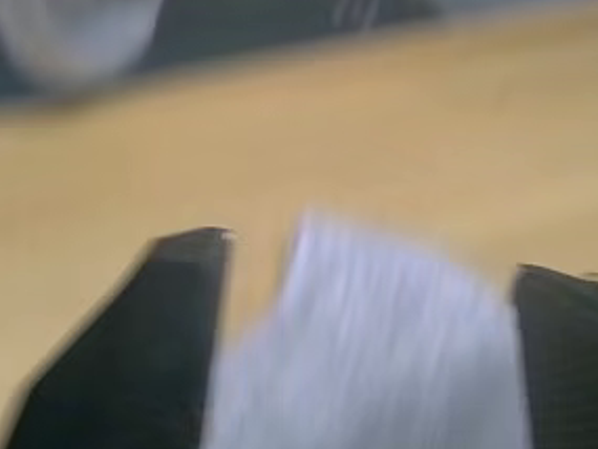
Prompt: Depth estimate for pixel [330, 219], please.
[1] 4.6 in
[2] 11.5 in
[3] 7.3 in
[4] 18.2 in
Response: [3]

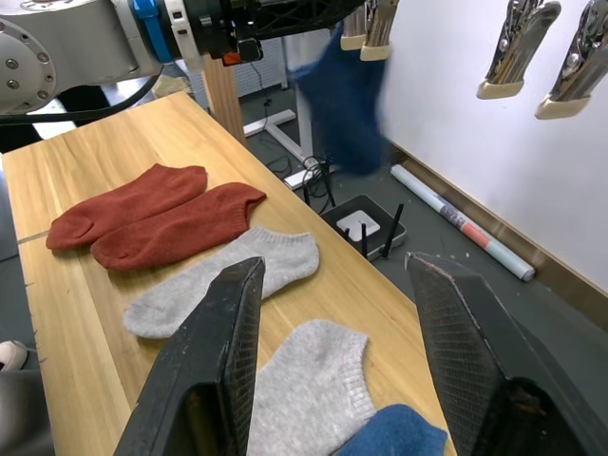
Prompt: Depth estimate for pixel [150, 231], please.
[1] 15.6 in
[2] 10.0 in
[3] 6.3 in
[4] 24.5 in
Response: [1]

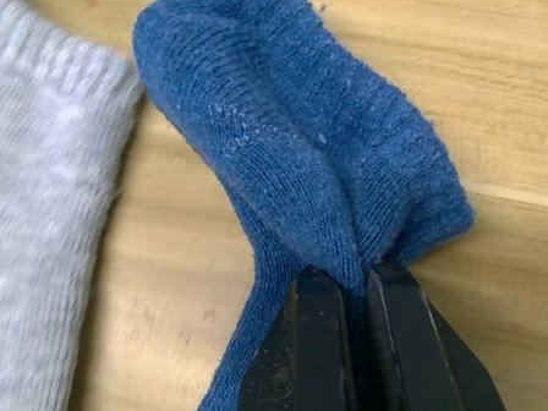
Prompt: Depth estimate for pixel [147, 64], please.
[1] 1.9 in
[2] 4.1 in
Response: [2]

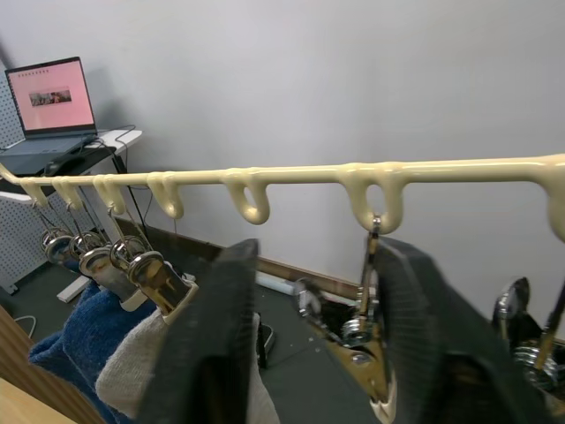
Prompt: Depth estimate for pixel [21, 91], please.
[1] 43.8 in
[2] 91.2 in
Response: [1]

